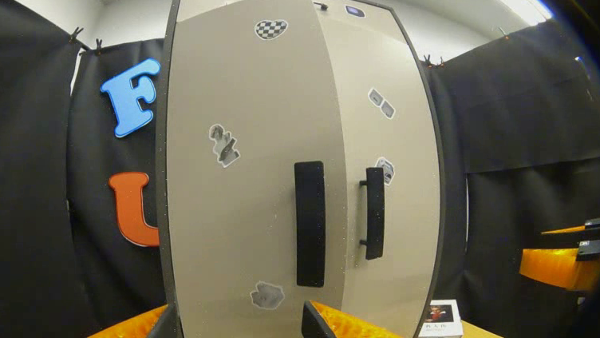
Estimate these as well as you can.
Prompt: How far does the camera sit from point x=87, y=268? Tell me briefly.
Response: Around 70.3 cm.

Prompt: Let me know the depth of point x=224, y=61. Tell me briefly.
Response: Approximately 32.7 cm.

Prompt: What's the depth of point x=239, y=97 in this frame? Tell me briefly.
Response: Around 31.4 cm.

Prompt: Work out how far point x=218, y=72 is from the camera's viewpoint. Answer in a sentence.
Response: That's 32.7 cm.

Prompt: What's the distance to point x=307, y=25 from the camera position? Answer in a sentence.
Response: That's 30.0 cm.

Prompt: Depth reading at point x=353, y=84? Tell me briefly.
Response: 30.2 cm from the camera.

Prompt: If you stretched a string from point x=218, y=72 straight to point x=239, y=97, how long would it be? Tell me briefly.
Response: approx 6.4 cm

Prompt: So how far is point x=87, y=268 from point x=353, y=84? Tell me briefly.
Response: Roughly 116.6 cm.

